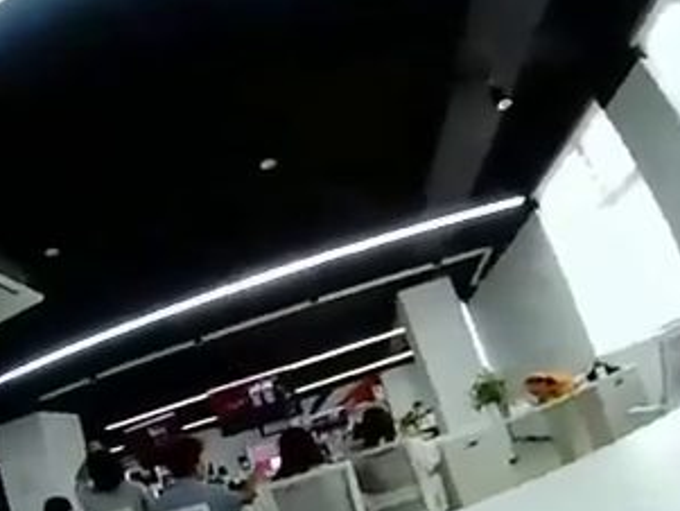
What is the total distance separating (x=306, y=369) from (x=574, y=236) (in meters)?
3.357

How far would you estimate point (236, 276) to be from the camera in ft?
15.106

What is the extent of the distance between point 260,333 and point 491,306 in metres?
2.937

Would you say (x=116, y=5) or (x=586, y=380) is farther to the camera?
(x=586, y=380)

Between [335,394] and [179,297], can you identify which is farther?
[335,394]

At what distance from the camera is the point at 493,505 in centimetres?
84.2

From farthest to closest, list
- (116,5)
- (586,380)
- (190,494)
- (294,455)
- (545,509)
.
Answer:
(586,380)
(294,455)
(190,494)
(116,5)
(545,509)

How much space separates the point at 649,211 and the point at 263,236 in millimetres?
3343

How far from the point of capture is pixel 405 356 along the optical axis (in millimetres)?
5584

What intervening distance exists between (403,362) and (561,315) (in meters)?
1.954

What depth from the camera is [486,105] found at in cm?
359.1

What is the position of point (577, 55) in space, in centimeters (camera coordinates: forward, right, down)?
(324.8, 182.3, -168.1)

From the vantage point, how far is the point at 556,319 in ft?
16.281

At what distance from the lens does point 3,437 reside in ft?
12.474

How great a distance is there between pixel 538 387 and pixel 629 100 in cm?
246.2

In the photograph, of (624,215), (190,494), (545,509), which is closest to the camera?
(545,509)

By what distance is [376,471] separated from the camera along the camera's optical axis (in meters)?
2.740

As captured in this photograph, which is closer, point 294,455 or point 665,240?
point 294,455

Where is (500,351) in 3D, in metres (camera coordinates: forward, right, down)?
(5.766, 2.048, 1.201)

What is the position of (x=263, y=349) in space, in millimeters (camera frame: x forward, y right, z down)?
(5486, -913, 1083)

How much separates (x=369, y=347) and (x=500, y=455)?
107.69 inches

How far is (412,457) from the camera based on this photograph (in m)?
2.760

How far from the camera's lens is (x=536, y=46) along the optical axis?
3092mm
